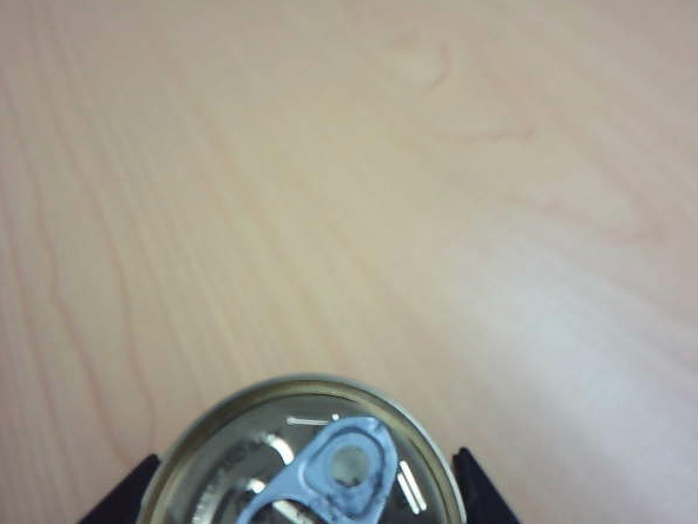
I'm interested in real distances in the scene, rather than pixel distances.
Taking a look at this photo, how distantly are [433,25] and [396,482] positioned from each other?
0.286 meters

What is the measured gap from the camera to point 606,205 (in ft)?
0.746

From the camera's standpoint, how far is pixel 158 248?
23.5 cm

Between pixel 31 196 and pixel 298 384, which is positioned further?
pixel 31 196

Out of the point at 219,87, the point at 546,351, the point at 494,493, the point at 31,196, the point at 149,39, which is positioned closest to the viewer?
the point at 494,493

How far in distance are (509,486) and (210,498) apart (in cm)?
11.0

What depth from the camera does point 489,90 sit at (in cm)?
27.6

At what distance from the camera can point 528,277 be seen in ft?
0.689

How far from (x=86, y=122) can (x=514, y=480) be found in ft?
0.873

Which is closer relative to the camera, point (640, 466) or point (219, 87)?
point (640, 466)

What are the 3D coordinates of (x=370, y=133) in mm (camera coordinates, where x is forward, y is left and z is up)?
(265, -11, 63)

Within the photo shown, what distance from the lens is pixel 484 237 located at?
0.223 metres

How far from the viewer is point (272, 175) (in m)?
0.254

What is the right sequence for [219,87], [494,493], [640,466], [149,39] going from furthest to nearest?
[149,39] > [219,87] > [640,466] > [494,493]

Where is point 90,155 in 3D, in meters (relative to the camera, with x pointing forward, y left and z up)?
(0.273, 0.129, 0.053)

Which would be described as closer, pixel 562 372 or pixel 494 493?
pixel 494 493

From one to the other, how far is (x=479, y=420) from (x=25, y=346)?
6.84 inches

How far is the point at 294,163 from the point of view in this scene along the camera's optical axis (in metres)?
0.258

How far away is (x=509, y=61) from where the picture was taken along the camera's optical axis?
0.288 meters

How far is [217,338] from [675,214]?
0.634 ft

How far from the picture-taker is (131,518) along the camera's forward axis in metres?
0.083

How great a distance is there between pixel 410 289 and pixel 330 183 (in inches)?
2.69

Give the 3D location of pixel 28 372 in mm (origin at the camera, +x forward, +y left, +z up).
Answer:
(206, 120, -41)
